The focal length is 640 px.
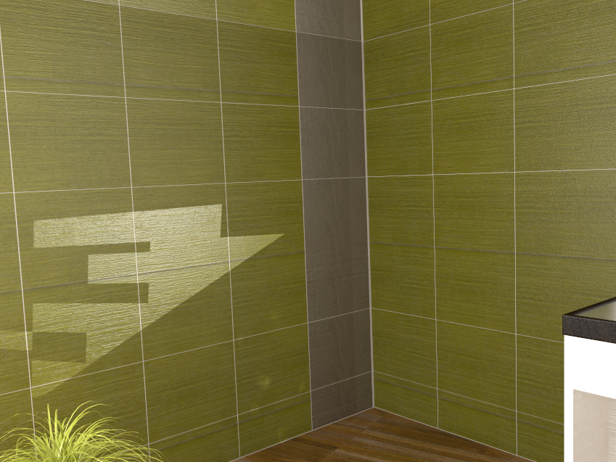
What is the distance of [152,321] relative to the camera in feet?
10.3

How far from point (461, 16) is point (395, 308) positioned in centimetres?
173

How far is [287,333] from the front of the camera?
3681mm

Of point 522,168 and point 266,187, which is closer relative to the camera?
point 522,168

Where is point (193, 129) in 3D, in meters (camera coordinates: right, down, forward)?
(-0.57, -0.51, 3.23)

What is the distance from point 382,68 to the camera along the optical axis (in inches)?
153

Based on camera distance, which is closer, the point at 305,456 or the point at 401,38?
the point at 305,456

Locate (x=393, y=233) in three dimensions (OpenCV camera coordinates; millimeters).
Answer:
(522, 18, 3916)

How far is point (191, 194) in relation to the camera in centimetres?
324

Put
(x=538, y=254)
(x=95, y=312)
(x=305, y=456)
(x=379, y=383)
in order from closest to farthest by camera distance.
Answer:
(x=95, y=312) < (x=538, y=254) < (x=305, y=456) < (x=379, y=383)

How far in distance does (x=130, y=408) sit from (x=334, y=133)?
1915 mm

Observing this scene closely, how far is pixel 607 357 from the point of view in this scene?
1594mm

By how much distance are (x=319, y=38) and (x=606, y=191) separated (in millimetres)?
1801

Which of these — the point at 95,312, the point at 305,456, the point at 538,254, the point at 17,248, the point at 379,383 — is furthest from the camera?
the point at 379,383

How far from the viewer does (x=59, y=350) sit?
2.84m

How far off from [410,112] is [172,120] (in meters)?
1.39

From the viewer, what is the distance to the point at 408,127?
3.75 m

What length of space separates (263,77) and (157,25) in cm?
65

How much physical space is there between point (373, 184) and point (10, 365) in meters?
2.27

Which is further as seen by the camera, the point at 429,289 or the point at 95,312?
the point at 429,289

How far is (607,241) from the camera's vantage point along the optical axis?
2.92 meters

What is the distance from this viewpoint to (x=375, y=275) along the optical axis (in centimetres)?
406

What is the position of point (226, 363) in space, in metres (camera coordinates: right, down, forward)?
(-0.44, 0.70, 3.42)
